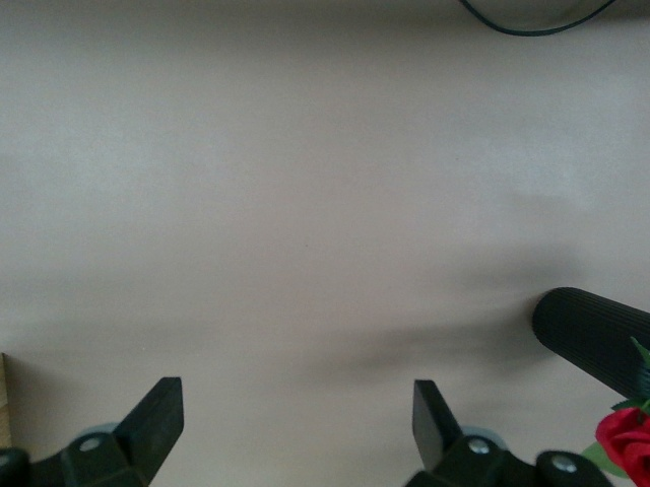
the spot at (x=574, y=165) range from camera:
0.54 m.
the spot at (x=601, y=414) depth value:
0.59 m.
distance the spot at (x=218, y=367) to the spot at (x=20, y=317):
0.28 m.
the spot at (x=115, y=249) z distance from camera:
0.53 m.
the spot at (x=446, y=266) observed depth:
0.55 m.
